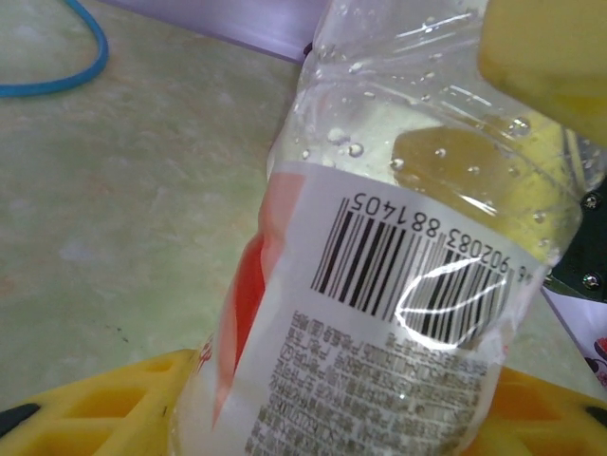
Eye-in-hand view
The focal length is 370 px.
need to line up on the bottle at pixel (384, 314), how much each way Pointing the fingers straight at the bottle at pixel (384, 314) calls for a shift of 11 millimetres right and 37 millimetres up.
